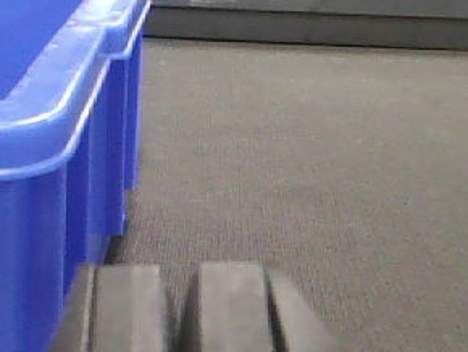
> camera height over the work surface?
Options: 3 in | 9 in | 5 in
9 in
